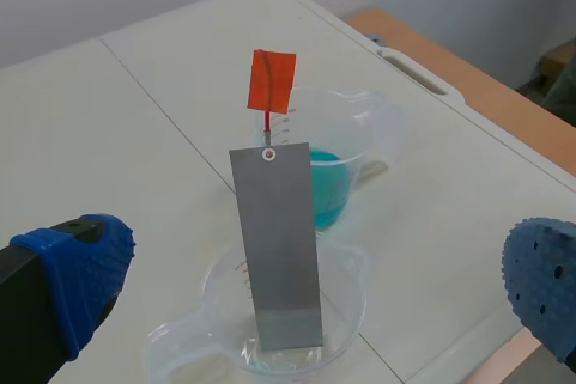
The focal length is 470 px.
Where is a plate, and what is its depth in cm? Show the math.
Position in the image: (273, 244)
Opposite edges: (245, 251), (315, 244)
Apparent size = sqrt((315 - 245)^2 + (251 - 244)^2) = 70 px
Actual size ≈ 4.4 cm
Distance = focal length * actual size / apparent size = 470 * 4.4 / 70 = 29.5 cm
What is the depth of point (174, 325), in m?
0.334
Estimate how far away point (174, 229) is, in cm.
39.5
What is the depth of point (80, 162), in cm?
44.0
